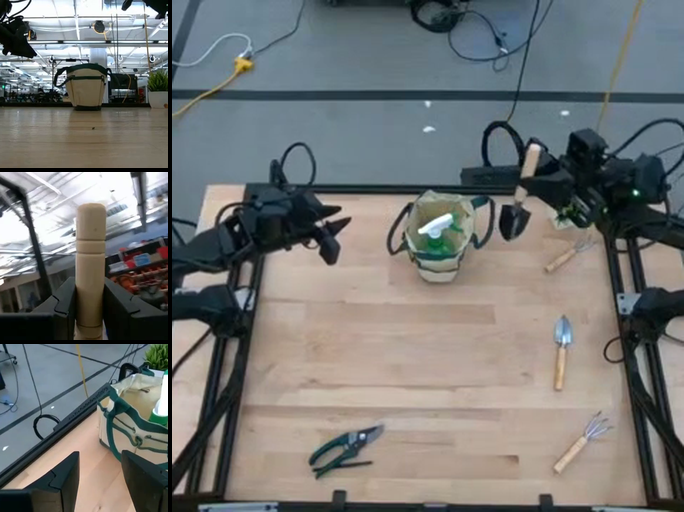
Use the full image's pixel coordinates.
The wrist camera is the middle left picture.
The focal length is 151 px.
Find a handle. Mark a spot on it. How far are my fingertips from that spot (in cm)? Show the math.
Where the fingertips would meet: at (86, 282), depth ≈ 10.9 cm
Handle: at (89, 260), depth ≈ 8.3 cm
Forward = object depth − fingertip depth = 8.3 − 10.9 = -2.6 cm
Right of the fingertips ≈ 0.0 cm
Down from the fingertips ≈ -1.6 cm
Total distance = √(forward² + right² + down²) = √((-2.6)² + 0.0² + (-1.6)²) = 3.1 cm
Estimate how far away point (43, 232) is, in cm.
407.1
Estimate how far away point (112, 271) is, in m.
2.693
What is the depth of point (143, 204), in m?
3.069
